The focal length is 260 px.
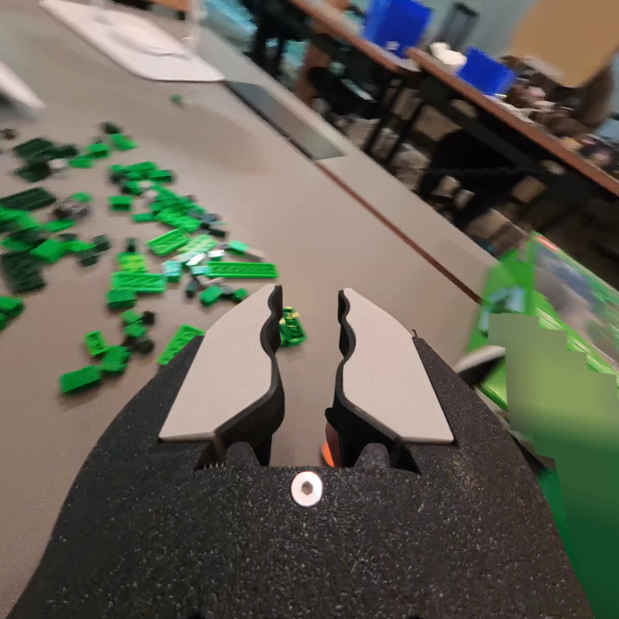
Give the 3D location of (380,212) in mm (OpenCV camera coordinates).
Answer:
(114, -155, 414)

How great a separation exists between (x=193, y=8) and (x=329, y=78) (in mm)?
1974

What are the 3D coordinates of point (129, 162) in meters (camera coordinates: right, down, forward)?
(-0.186, -0.152, 0.269)

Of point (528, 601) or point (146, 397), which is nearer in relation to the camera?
point (528, 601)

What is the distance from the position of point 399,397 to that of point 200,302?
0.586 ft

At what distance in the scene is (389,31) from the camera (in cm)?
145.6

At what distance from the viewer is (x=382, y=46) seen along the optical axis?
150.6cm

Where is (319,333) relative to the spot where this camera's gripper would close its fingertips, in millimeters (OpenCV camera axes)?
(9, 32, 90)

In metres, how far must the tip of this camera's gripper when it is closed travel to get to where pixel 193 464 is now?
0.100

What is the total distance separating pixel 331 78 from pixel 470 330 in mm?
2365

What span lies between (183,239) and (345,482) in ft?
0.782

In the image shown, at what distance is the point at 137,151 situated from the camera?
0.928 feet

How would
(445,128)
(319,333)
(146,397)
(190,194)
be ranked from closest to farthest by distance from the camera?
(146,397) < (319,333) < (190,194) < (445,128)

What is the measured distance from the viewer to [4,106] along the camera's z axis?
249 millimetres

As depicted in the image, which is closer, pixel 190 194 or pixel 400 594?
pixel 400 594

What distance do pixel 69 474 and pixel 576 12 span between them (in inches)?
68.81

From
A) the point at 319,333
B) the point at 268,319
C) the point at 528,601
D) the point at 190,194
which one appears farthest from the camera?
the point at 190,194

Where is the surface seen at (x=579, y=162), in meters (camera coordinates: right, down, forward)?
(1.094, -0.595, 1.052)

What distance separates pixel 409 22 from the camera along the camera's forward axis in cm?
144.1

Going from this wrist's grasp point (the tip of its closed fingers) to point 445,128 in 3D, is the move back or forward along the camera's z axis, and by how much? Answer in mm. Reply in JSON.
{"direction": "forward", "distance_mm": 3036}

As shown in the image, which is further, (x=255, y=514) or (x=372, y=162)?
(x=372, y=162)

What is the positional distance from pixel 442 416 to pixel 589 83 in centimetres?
221.7

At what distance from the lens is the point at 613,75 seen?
1307mm

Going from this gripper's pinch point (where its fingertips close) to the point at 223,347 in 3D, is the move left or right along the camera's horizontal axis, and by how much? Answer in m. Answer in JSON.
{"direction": "left", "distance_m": 0.029}

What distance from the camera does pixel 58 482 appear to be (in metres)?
0.125

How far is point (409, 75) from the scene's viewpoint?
140.5 centimetres

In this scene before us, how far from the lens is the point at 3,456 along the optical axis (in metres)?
0.123
